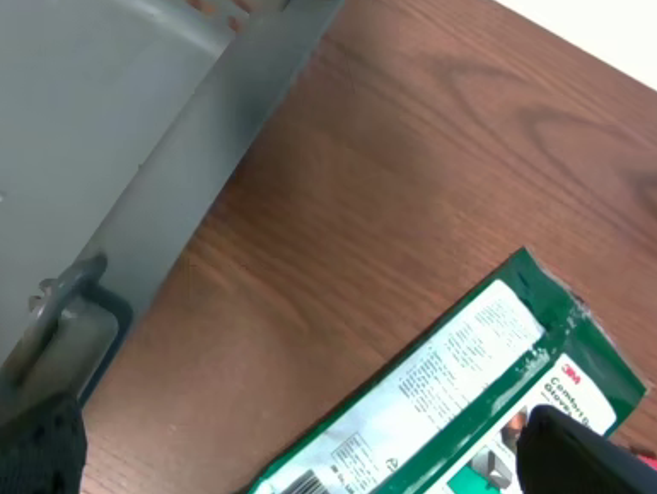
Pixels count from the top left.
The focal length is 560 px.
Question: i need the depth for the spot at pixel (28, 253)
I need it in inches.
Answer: 13.5 in

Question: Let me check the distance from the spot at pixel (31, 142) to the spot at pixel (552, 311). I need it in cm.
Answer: 39.5 cm

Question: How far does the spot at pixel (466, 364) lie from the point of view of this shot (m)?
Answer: 0.399 m

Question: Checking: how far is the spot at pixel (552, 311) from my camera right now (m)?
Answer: 0.431 m

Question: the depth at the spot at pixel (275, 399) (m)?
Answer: 0.371 m

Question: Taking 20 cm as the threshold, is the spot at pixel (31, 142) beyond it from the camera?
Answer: yes

